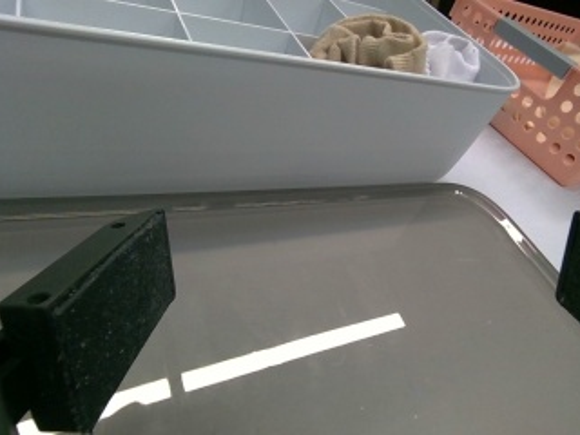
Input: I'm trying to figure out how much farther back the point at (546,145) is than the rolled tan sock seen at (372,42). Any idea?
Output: 121 millimeters
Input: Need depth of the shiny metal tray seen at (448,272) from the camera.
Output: 202 millimeters
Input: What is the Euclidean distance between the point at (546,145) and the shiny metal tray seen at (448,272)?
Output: 206 millimeters
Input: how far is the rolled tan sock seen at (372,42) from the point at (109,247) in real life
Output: 178 millimeters
